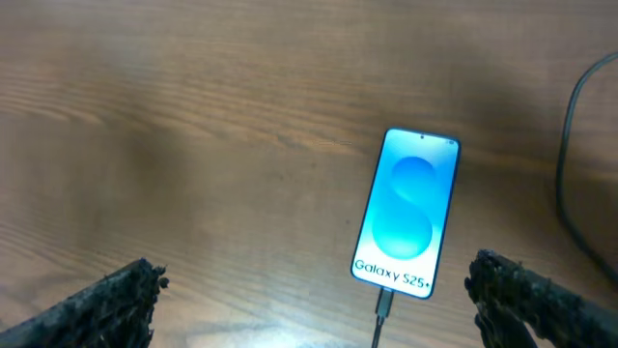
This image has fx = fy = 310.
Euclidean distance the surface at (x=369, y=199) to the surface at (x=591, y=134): 218mm
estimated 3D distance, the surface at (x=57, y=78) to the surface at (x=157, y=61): 164mm
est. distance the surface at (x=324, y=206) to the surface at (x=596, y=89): 291mm
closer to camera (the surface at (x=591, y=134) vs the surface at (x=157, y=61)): the surface at (x=591, y=134)
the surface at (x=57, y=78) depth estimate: 454mm
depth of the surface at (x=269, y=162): 350mm
